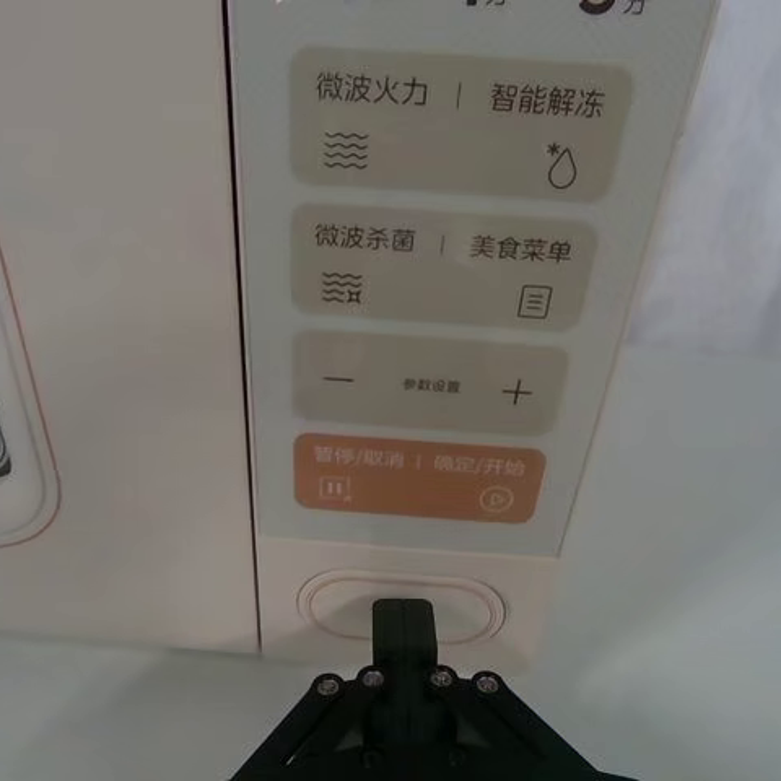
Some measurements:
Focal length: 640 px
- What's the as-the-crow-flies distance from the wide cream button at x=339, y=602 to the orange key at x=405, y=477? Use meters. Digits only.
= 0.049
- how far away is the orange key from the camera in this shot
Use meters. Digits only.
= 0.153
